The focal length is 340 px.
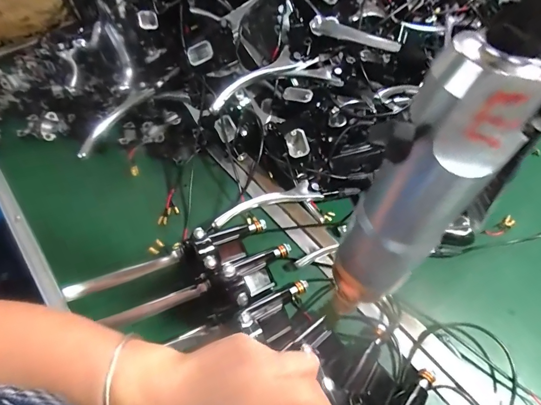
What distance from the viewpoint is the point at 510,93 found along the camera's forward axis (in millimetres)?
96

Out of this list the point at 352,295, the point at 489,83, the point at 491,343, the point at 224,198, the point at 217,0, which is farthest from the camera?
the point at 217,0

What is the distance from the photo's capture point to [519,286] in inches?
15.07

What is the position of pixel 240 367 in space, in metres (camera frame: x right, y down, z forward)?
(-0.020, 0.108, 0.220)

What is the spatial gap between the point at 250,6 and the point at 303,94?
14.3 cm

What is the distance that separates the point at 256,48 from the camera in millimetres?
494

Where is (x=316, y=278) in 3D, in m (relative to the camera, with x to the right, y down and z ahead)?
(0.054, 0.089, 0.391)

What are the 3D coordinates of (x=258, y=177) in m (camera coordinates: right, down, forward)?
(-0.017, -0.035, 0.465)

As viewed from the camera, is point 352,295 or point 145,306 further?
point 145,306

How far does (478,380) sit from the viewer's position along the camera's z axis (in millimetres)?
333

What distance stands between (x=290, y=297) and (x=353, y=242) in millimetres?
211

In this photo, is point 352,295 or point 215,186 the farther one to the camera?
point 215,186

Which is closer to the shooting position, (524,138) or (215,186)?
(524,138)

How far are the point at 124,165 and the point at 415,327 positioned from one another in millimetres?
429

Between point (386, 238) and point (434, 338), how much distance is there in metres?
0.261

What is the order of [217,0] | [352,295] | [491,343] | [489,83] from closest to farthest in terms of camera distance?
[489,83] → [352,295] → [491,343] → [217,0]

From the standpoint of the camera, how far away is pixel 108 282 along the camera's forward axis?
37.7 cm

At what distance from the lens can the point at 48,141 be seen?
50.8cm

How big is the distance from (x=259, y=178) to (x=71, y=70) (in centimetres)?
35.9

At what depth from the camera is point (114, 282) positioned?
377 millimetres

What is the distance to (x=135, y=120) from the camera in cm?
50.8

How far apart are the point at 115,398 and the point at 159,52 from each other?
1.507 feet

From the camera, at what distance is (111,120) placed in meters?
0.494
